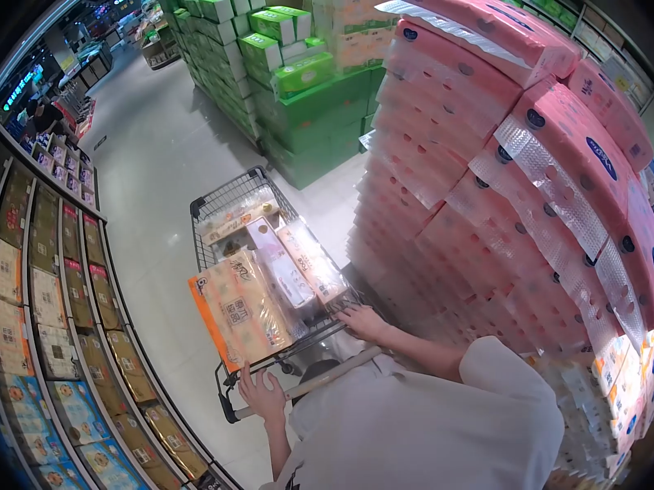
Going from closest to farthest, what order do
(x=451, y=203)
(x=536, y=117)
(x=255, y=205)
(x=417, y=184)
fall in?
(x=536, y=117), (x=451, y=203), (x=417, y=184), (x=255, y=205)

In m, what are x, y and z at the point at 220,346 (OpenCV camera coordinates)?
(-0.285, 0.272, 0.591)

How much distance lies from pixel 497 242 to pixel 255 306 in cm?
57.8

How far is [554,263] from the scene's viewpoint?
0.917 feet

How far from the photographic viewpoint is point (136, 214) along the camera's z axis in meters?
1.86

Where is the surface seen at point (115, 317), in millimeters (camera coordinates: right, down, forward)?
(-1532, 517, 1273)

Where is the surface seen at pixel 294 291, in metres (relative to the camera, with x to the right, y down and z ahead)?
(-0.093, 0.135, 0.717)

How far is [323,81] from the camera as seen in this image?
3.788 feet

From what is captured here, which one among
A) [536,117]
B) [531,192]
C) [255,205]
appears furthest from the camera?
[255,205]

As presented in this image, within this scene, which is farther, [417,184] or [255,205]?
[255,205]

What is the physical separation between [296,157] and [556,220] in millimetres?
1475

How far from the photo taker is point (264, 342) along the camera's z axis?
1.965 feet

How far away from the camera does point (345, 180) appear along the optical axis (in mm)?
1768

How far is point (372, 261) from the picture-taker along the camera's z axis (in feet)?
3.60

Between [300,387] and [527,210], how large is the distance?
0.61 metres

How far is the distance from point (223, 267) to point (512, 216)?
69.6cm

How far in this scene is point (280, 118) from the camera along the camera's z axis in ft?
4.27

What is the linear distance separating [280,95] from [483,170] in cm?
105.8

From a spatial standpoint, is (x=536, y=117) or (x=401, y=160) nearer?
(x=536, y=117)

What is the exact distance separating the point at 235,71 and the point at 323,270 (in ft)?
4.08

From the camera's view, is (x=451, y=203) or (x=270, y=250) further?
(x=270, y=250)

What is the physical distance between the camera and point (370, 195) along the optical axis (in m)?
0.78

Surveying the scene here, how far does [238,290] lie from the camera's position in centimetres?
62.7
